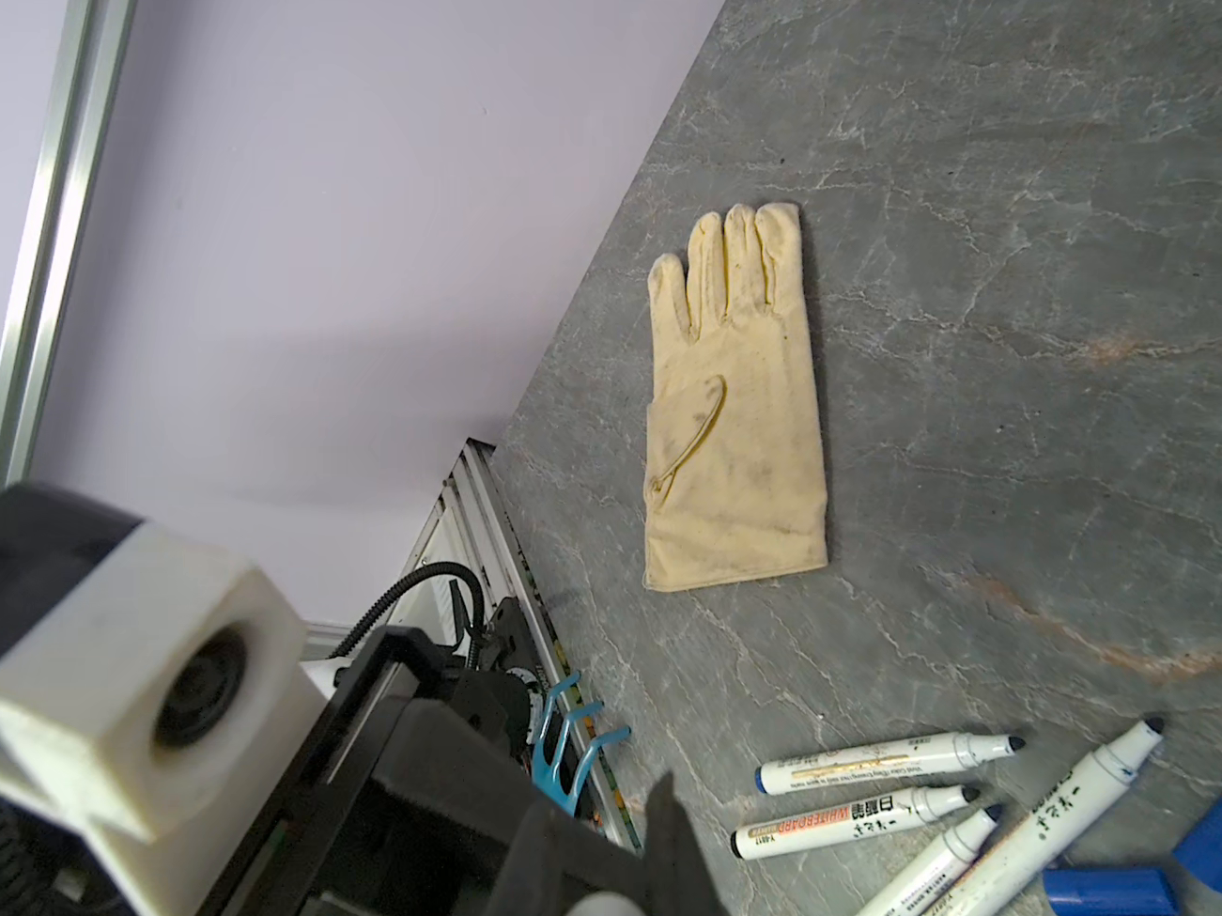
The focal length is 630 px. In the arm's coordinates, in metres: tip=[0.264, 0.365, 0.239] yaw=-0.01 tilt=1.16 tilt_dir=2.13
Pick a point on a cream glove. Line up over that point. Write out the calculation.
Cream glove: at (737, 404)
Spot straight below the gripper: (1080, 800)
Offset right in the image ~ -0.127 m
Offset up in the image ~ 0.207 m
Image right, in the arm's axes = (cos(yaw), sin(yaw)) = (cos(-0.01), sin(-0.01)) = (1.000, -0.010)
Image up, in the arm's axes = (-sin(yaw), cos(yaw)) = (0.010, 1.000)
Move = offset right * image right + offset up * image up = -0.127 * (1.000, -0.010) + 0.207 * (0.010, 1.000) = (-0.125, 0.208) m
New position = tip + move = (0.264, 0.365) + (-0.125, 0.208) = (0.139, 0.573) m
Length of the move = sqrt((-0.125)**2 + 0.208**2) = 0.243 m
Lined up already (within 0.02 m)? 0.243 >= 0.02, so no
